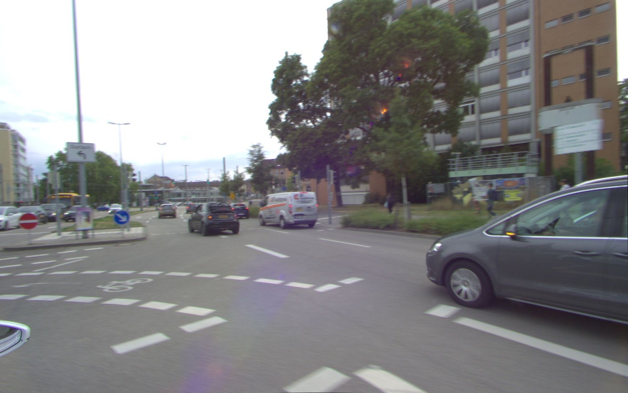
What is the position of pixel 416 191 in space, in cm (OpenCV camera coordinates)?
(1220, -125, 3823)

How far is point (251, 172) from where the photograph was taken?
29744 millimetres

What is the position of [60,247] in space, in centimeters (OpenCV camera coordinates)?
(-919, 154, 1161)

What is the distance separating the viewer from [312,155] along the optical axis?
28.7 meters

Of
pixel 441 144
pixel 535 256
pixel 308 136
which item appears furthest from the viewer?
pixel 441 144

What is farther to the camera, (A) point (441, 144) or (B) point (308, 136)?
(A) point (441, 144)

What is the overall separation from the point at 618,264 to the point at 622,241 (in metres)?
0.23

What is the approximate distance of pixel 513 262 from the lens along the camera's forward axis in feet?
13.1

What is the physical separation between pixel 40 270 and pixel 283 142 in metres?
27.4

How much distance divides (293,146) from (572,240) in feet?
87.0

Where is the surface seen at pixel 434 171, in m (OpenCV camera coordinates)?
(11.95, -3.00, 32.06)

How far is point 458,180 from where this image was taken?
2269 cm

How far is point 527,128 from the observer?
42896 millimetres

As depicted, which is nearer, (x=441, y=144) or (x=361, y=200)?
(x=361, y=200)

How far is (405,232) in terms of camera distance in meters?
13.6

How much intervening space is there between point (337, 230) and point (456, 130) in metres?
19.0

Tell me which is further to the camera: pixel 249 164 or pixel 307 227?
pixel 249 164

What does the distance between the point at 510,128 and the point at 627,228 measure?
4818cm

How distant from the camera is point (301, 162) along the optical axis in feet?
109

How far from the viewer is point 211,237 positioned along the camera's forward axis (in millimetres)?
13793

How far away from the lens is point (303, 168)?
35860mm

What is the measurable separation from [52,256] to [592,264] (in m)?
12.4

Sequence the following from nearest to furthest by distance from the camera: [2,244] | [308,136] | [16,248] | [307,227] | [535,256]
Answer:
[535,256], [16,248], [2,244], [307,227], [308,136]
